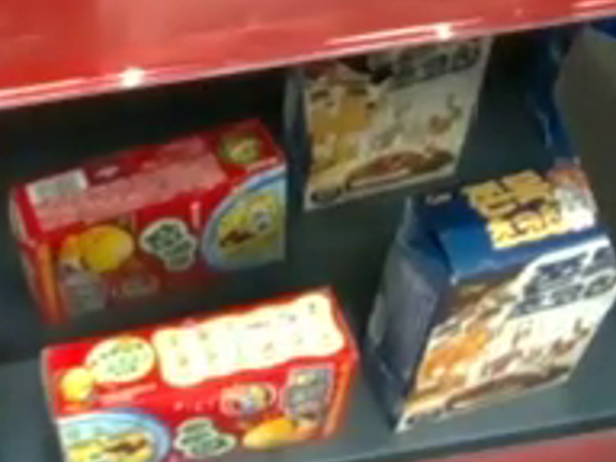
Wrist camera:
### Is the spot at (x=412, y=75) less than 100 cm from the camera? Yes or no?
yes

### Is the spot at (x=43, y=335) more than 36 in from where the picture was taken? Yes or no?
no

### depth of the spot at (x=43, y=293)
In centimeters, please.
Approximately 59.8 cm.

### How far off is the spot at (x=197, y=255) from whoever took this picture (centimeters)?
It's roughly 62.7 cm from the lens.

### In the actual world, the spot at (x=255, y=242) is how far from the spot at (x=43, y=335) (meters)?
That's roughly 0.138 m.

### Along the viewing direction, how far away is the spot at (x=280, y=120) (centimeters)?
The camera is 64.5 cm from the spot at (x=280, y=120).

